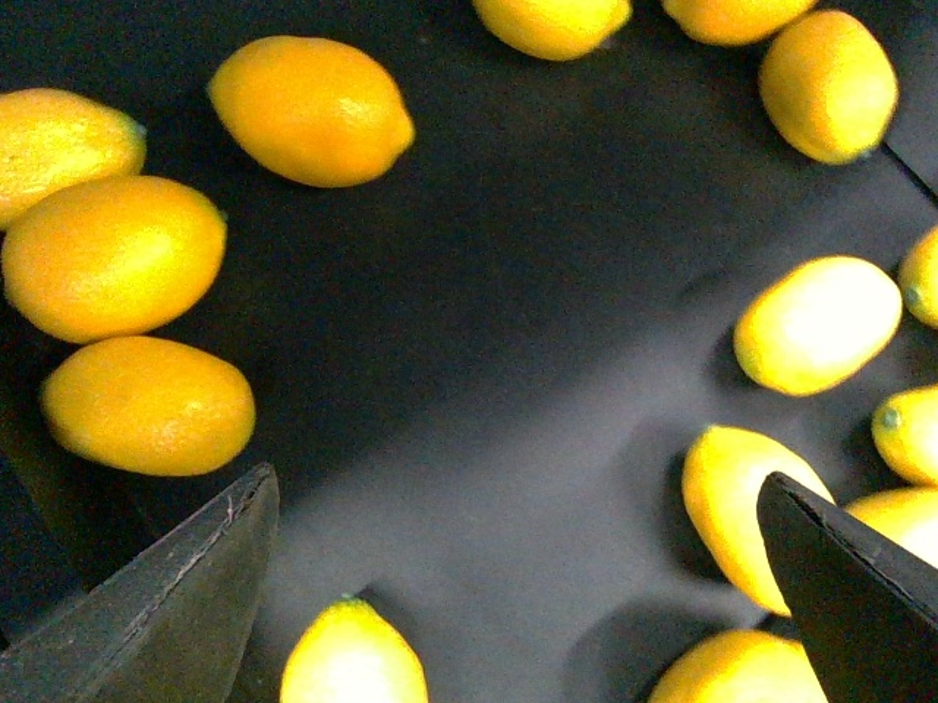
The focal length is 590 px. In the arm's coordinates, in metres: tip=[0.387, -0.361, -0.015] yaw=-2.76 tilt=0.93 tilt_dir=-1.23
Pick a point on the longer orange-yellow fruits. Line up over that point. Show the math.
Longer orange-yellow fruits: pixel (116, 259)
Spot straight below the gripper: (463, 563)
Gap right in the picture ≈ -0.137 m
Gap up in the picture ≈ 0.100 m
Picture right, in the arm's axes = (cos(yaw), sin(yaw)) = (cos(-2.76), sin(-2.76)) = (-0.928, -0.372)
Picture up, in the arm's axes = (-sin(yaw), cos(yaw)) = (0.372, -0.928)
Move = gap right · picture right + gap up · picture up = -0.137 · (-0.928, -0.372) + 0.100 · (0.372, -0.928) = (0.164, -0.042) m
Target = tip + move = (0.387, -0.361) + (0.164, -0.042) = (0.551, -0.403) m
Length of the move = √(0.164² + (-0.042)²) = 0.169 m
Lined up to begin with (within 0.02 m)? 0.169 ≥ 0.02, so no
